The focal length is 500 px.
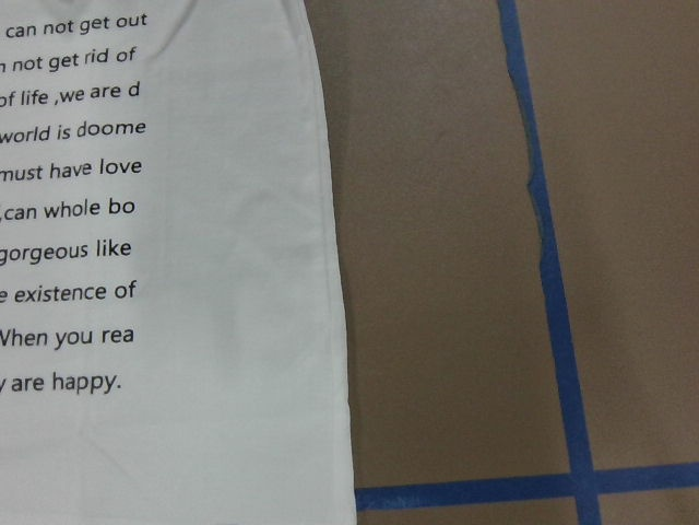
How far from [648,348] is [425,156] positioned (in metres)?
0.138

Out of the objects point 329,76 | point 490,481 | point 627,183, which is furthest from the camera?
point 329,76

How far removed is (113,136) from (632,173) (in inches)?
10.61

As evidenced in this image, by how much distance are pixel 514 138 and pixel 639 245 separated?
79 mm

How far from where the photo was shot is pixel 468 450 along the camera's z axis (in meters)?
0.230

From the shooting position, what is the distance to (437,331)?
9.49 inches

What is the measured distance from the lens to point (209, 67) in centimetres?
27.7

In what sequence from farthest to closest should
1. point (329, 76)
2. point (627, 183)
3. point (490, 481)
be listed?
point (329, 76), point (627, 183), point (490, 481)

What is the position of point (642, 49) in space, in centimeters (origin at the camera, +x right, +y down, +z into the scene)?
(15.0, -10.9, 25.9)

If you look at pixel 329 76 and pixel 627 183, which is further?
pixel 329 76

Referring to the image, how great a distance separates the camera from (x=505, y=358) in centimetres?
23.6

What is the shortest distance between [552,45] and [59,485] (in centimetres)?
33.0

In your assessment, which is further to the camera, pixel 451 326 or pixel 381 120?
pixel 381 120

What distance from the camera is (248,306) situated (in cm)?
25.1

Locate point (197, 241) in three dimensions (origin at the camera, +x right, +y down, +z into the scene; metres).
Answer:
(-0.079, -0.010, 0.259)

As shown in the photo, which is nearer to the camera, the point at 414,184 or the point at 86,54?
the point at 414,184

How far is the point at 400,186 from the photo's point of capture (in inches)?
10.10

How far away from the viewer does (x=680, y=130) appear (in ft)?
0.818

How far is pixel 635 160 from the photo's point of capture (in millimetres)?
248

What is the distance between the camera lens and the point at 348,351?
0.243 metres

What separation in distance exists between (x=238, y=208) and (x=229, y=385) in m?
0.089

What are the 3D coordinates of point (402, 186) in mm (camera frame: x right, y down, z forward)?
(26, -38, 256)

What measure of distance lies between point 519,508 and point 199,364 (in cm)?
16.2
